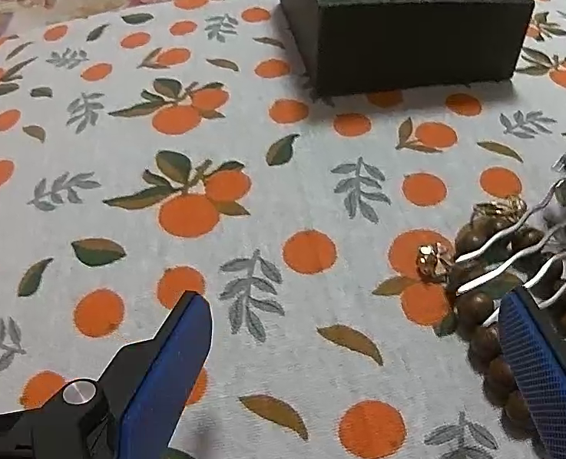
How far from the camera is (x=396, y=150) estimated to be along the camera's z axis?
0.223 meters

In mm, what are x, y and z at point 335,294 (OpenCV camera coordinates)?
(19, 24, 176)

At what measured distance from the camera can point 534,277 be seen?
0.541ft

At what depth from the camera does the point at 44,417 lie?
0.239 ft

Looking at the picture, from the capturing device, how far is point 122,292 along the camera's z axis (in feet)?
0.587

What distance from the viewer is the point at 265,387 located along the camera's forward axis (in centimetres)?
15.5

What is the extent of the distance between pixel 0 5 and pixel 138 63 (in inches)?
41.83

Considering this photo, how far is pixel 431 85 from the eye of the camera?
0.834 feet

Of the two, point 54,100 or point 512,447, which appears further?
point 54,100

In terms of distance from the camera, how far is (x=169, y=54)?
28.5 centimetres

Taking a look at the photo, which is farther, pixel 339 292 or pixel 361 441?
pixel 339 292

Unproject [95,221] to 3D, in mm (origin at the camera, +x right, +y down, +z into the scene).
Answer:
(-85, -2, 202)

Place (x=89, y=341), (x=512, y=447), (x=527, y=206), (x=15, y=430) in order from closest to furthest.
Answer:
(x=15, y=430) → (x=512, y=447) → (x=89, y=341) → (x=527, y=206)

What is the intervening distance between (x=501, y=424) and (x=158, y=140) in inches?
7.85

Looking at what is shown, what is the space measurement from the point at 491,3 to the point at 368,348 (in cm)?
18.7

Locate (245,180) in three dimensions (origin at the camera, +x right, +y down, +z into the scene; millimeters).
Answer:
(-17, -22, 214)

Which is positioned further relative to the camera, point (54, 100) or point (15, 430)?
point (54, 100)

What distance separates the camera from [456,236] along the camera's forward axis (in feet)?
0.622

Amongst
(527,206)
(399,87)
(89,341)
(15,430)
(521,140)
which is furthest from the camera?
(399,87)

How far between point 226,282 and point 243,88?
12.5 centimetres

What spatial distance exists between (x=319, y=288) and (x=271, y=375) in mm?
39

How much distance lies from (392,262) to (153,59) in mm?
202

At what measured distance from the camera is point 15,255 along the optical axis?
0.191m
